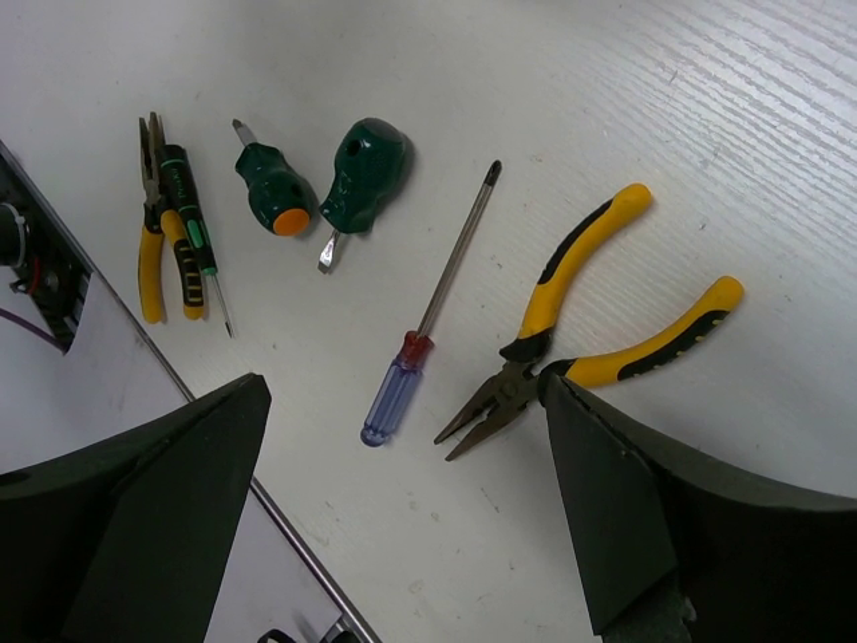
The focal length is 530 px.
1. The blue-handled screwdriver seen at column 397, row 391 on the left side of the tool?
Yes.
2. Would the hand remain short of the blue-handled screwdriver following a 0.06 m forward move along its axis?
Yes.
